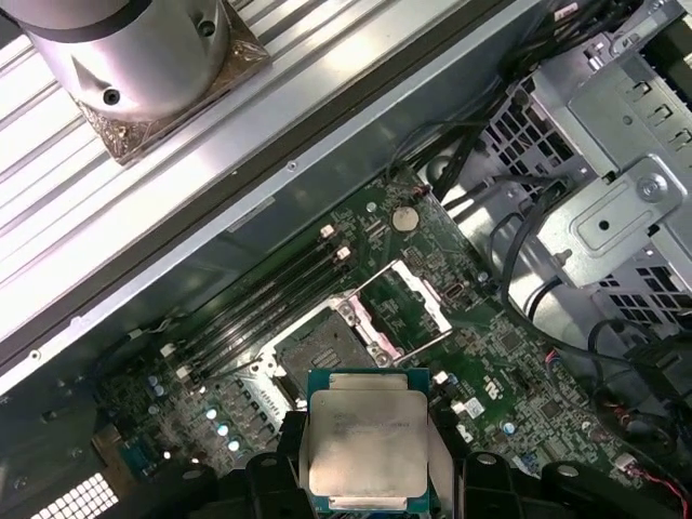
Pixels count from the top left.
A straight line from the CPU cover near x=429, y=298 to the socket near x=318, y=347 would be 95 mm long.
Given the point at x=461, y=467 and the point at x=234, y=347, the farther one from the lens is the point at x=234, y=347.
The camera's distance to the CPU cover near x=429, y=298 comes out to 283 mm.
The distance of the drive cage near x=616, y=130 from the point at x=195, y=371 is about 324 mm.
In this photo, of the drive cage near x=616, y=130 and the socket near x=318, y=347, the one closer to the camera is the drive cage.
The point at x=328, y=477 sits 153 mm from the camera.
